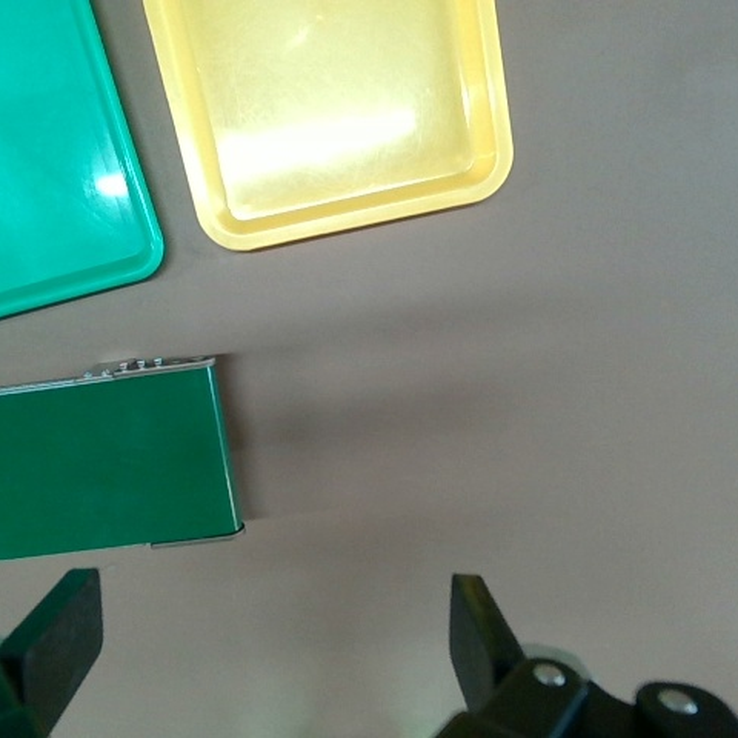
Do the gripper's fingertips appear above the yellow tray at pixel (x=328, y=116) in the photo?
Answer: no
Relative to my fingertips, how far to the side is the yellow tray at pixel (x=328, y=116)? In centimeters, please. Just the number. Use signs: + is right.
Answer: +2.1
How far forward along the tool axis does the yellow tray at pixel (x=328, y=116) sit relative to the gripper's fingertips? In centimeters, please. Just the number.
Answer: 36.6
